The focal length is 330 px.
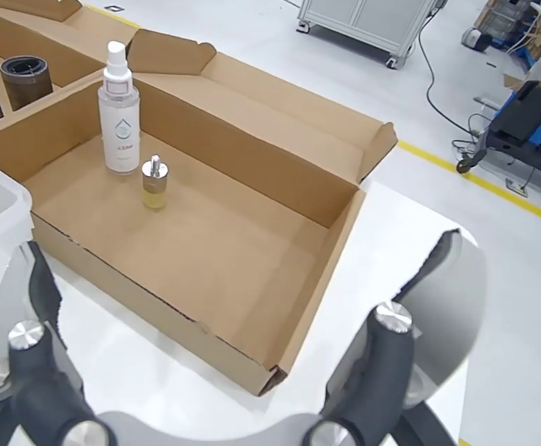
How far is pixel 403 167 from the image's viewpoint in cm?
189.7

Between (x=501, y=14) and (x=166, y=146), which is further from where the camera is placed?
(x=501, y=14)

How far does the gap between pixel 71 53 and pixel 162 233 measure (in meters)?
0.29

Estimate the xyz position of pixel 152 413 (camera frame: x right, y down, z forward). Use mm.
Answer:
(-88, 143, 236)

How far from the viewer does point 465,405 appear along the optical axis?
110.1cm

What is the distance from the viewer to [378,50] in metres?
3.16

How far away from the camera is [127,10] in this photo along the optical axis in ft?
7.62

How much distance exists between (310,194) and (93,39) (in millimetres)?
483

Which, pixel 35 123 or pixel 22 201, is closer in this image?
pixel 22 201

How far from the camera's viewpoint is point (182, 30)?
229.7 centimetres

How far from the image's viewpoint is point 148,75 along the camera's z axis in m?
0.43

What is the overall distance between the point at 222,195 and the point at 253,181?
0.04m

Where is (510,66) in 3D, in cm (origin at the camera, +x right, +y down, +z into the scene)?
(272.8, -178.1, 397.0)

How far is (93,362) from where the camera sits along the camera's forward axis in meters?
0.24

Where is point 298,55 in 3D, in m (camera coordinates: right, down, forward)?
(0.200, -1.277, 2.540)

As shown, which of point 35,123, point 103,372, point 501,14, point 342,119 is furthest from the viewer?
point 501,14

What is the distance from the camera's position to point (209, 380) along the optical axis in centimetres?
26.3

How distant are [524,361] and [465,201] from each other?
32.90 inches

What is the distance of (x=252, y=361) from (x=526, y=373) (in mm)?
1431

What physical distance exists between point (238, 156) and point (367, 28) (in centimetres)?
295.0

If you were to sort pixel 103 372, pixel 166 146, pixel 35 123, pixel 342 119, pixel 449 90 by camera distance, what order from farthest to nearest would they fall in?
1. pixel 449 90
2. pixel 342 119
3. pixel 166 146
4. pixel 35 123
5. pixel 103 372

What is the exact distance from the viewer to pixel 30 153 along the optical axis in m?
0.32
